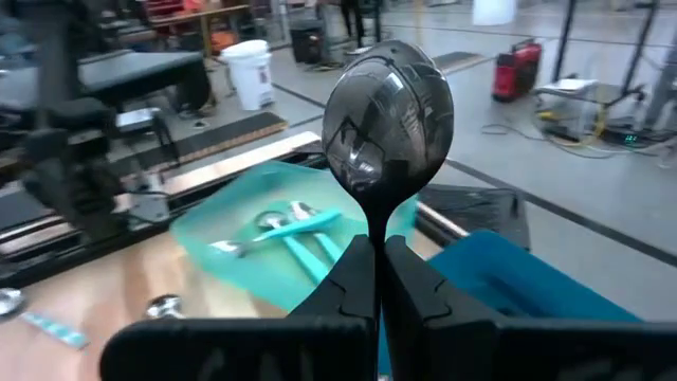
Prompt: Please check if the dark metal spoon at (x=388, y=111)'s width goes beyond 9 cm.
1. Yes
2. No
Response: 2. No

